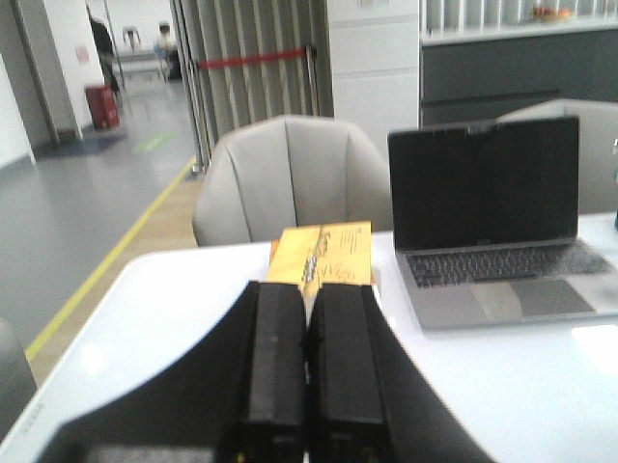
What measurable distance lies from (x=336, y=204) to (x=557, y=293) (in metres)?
0.57

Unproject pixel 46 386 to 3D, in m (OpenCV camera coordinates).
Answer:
(-0.319, 0.214, 0.579)

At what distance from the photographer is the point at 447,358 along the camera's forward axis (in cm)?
56.6

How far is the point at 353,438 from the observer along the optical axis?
0.226ft

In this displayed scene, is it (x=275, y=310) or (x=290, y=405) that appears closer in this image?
(x=290, y=405)

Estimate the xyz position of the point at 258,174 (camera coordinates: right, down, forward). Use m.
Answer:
(-0.122, -0.086, 1.125)

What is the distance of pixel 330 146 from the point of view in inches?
44.45

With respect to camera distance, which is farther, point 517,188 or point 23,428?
point 517,188

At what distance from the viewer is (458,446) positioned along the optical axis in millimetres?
67

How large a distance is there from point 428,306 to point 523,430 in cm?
20.7

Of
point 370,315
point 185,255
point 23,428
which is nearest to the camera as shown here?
point 370,315

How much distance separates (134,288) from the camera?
78.2 centimetres

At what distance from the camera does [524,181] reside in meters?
0.77

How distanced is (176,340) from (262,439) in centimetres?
61.4

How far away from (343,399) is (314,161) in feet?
3.50

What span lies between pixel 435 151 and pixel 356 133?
0.41 meters

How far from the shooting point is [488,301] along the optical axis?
0.64 meters

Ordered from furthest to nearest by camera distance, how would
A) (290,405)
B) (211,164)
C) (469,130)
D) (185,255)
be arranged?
1. (211,164)
2. (185,255)
3. (469,130)
4. (290,405)

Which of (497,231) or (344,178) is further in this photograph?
(344,178)

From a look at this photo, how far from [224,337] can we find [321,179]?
1048 mm

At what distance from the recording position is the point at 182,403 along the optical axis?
0.227 feet

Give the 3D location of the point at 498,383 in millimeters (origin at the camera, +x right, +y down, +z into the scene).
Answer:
(206, 189, 521)

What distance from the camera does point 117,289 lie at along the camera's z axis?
783mm
